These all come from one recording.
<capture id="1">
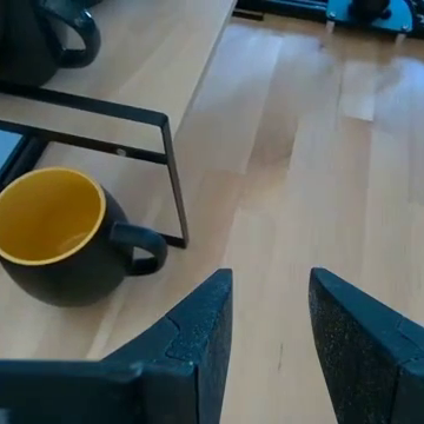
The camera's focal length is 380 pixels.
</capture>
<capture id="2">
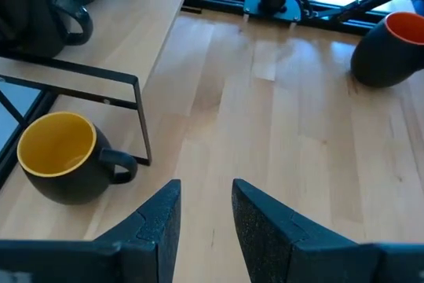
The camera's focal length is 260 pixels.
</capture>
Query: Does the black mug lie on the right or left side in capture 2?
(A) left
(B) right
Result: A
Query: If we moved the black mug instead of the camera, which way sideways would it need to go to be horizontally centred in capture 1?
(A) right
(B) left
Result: A
